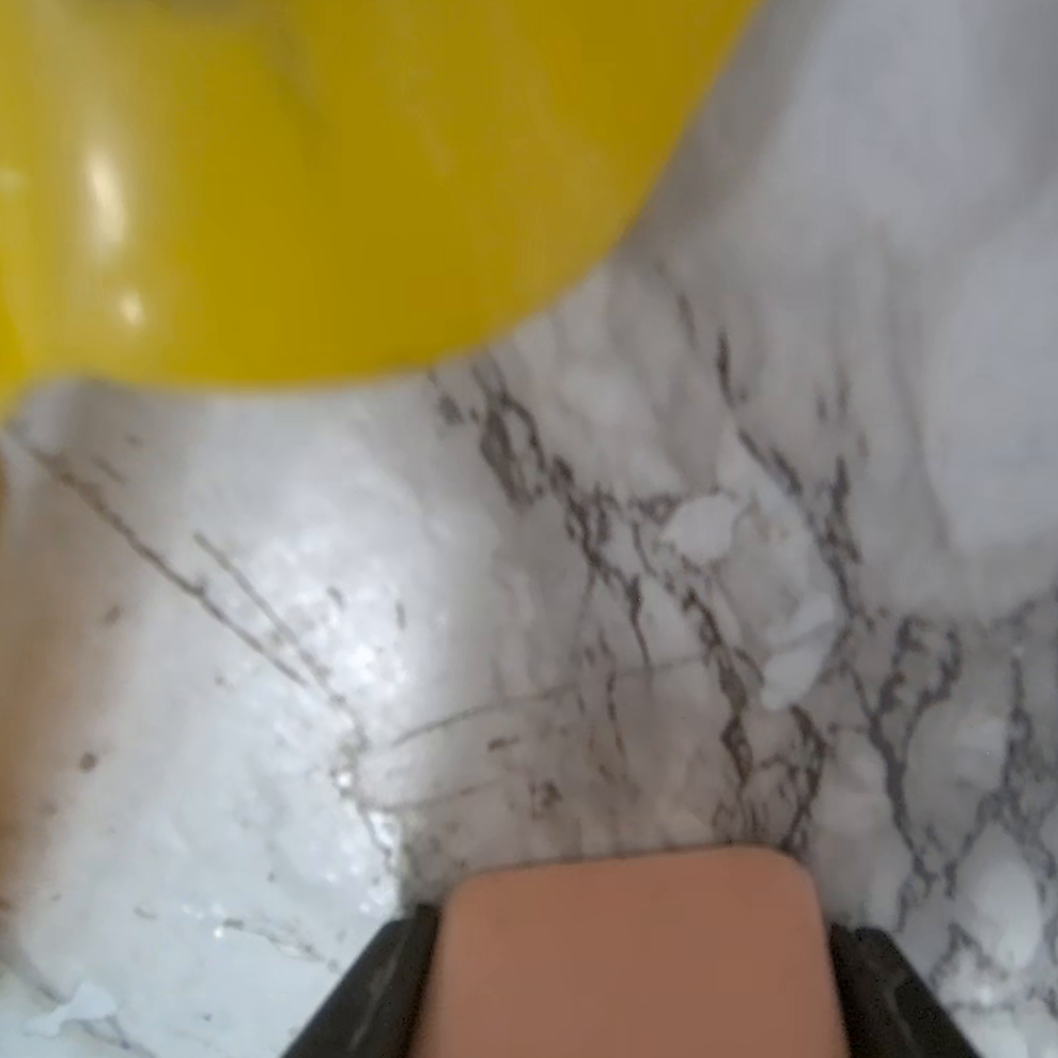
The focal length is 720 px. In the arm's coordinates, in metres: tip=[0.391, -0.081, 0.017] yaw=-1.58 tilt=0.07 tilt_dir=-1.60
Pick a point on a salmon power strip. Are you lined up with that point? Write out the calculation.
Salmon power strip: at (634, 1021)
Spot straight below the gripper: (623, 927)
Error right in the picture ≈ 0.000 m
Error up in the picture ≈ 0.009 m (as if seen from straight overhead; perspective puts the point's pixel below the landing spot)
Picture right, in the arm's axes = (cos(yaw), sin(yaw)) = (cos(-1.58), sin(-1.58)) = (-0.009, -1.000)
Picture up, in the arm's axes = (-sin(yaw), cos(yaw)) = (1.000, -0.009)
Move = error right × picture right + error up × picture up = 0.000 × (-0.009, -1.000) + 0.009 × (1.000, -0.009) = (0.009, 0.000) m
Goal = tip + move = (0.391, -0.081) + (0.009, 0.000) = (0.400, -0.081) m
Distance to move = √(0.009² + 0.000²) = 0.009 m
Lined up (within 0.02 m)? 0.009 < 0.02, so yes
